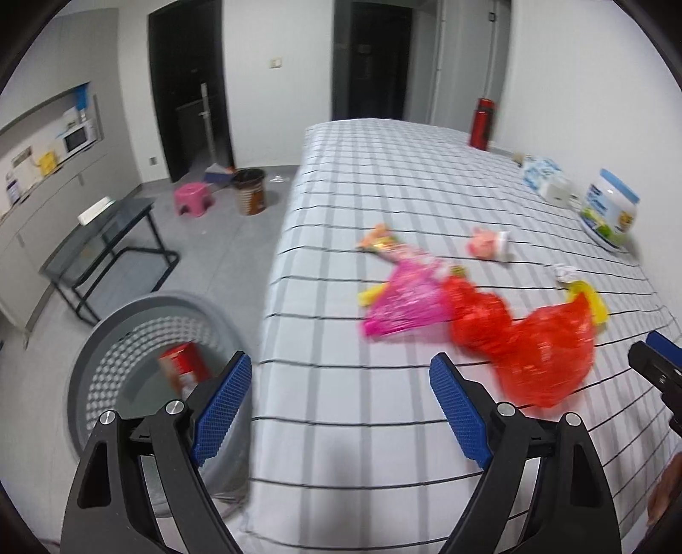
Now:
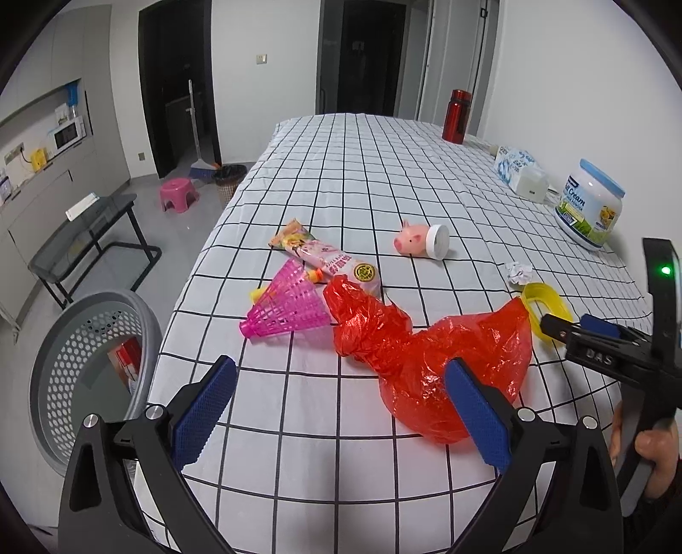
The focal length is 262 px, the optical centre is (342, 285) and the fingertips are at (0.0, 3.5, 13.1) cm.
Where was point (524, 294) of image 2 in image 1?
[571, 290]
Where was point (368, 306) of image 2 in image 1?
[485, 302]
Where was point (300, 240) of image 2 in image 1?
[390, 243]
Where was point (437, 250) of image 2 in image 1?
[503, 254]
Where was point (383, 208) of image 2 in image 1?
[444, 214]
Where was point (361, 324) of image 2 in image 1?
[482, 317]
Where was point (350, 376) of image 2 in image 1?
[467, 364]
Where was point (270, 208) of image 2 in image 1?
[342, 211]
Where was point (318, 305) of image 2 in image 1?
[439, 303]
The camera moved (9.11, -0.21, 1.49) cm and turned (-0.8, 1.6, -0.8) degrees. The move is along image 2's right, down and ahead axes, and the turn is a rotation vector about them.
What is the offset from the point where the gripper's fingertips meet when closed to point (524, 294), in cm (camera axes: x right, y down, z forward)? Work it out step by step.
In image 1: (571, 290)
Lens distortion: too large to triangulate
Depth by eye ≈ 23.2 cm
Right of the camera ≈ 19.6 cm
Down from the camera ≈ 1.0 cm
Offset = (right, down, depth) - fingertips = (19.6, 1.0, 23.2) - (0.0, 3.5, 13.1) = (19.6, -2.5, 10.1) cm
Would the fingertips close on that exact spot? no
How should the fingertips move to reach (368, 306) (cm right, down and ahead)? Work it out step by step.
In image 1: (485, 302)
Lens distortion: too large to triangulate
Depth by eye ≈ 17.4 cm
Right of the camera = (x - centre x) · depth / focal length = (368 - 342) · 17.4 / 262 = 1.7 cm
Down from the camera = (y - centre y) · depth / focal length = (306 - 285) · 17.4 / 262 = 1.4 cm
Offset = (right, down, depth) - fingertips = (1.7, 1.4, 17.4) - (0.0, 3.5, 13.1) = (1.7, -2.1, 4.3) cm
Would the fingertips close on that exact spot? no
